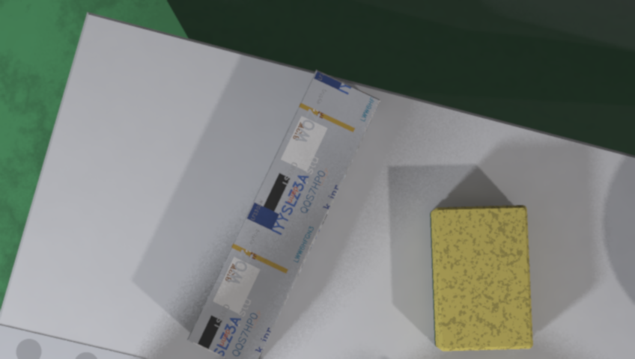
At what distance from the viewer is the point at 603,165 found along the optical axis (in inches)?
28.22

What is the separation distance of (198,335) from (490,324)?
0.19 meters

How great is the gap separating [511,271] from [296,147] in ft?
0.53

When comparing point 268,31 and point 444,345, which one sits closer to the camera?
point 444,345

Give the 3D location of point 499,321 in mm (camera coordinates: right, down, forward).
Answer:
(117, 92, 677)

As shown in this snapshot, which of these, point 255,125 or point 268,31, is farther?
point 268,31

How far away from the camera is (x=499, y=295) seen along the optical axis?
0.68 metres

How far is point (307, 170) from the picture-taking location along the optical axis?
0.68 meters

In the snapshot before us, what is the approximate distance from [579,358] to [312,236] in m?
0.20

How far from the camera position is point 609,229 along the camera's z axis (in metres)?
0.71

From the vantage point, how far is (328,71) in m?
1.16

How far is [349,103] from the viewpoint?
681 mm

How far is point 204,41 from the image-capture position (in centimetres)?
118.3

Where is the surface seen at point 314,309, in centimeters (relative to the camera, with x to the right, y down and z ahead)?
(-0.2, 8.7, 70.9)

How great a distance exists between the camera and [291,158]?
67.8 cm

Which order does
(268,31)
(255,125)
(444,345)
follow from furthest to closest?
(268,31) > (255,125) > (444,345)

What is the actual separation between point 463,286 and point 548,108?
42.1 centimetres

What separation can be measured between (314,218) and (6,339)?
0.23m

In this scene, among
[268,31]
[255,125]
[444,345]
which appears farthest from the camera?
[268,31]

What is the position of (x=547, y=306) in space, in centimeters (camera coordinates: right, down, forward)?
(15.4, 8.5, 70.9)

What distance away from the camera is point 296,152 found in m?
0.68

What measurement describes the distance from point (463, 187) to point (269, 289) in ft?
0.50

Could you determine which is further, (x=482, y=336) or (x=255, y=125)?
(x=255, y=125)
